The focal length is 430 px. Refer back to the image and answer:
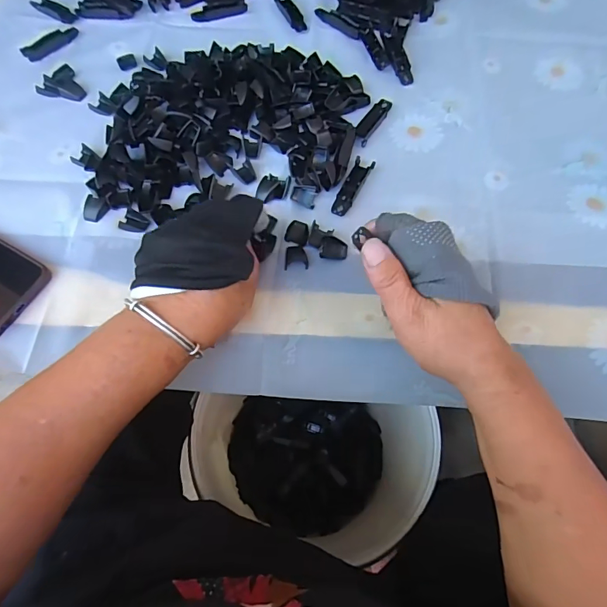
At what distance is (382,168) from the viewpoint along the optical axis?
404mm

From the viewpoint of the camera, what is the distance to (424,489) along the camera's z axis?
1.586ft

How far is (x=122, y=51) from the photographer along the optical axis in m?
0.48

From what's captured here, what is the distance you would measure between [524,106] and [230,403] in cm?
55.1

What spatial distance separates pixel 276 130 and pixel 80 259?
0.22 metres

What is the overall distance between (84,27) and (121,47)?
0.198 feet

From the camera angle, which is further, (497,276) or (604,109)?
(604,109)

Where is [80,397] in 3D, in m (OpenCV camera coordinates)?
(-0.131, 0.056, 0.254)

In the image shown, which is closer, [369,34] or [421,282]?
[421,282]

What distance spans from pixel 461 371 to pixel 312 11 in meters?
0.45

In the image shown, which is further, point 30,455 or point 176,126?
point 176,126

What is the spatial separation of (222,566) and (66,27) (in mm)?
582

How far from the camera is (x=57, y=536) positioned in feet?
1.09

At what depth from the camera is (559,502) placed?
9.74 inches

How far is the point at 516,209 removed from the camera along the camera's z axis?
0.38m

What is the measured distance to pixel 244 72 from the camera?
42.9 centimetres

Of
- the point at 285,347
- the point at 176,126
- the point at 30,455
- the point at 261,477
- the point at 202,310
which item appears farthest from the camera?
the point at 261,477

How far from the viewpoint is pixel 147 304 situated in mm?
283

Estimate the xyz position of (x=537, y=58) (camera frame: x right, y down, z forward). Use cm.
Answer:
(25.1, -26.3, 46.2)

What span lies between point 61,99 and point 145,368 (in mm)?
347

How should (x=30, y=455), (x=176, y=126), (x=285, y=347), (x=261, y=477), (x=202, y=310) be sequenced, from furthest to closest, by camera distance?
(x=261, y=477)
(x=176, y=126)
(x=285, y=347)
(x=202, y=310)
(x=30, y=455)

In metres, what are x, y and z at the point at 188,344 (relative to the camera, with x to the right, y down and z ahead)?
(-0.077, 0.027, 0.287)

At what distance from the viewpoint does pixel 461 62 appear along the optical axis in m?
0.46
